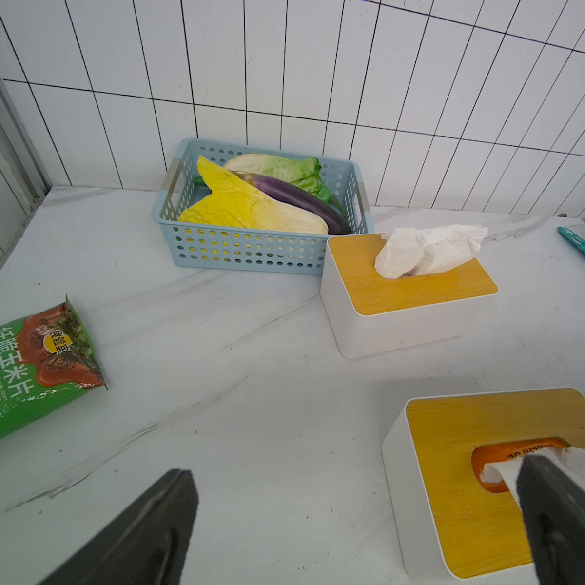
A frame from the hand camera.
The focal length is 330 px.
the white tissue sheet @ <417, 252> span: 122mm.
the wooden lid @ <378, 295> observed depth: 385mm.
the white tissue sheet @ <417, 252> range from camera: 383mm.
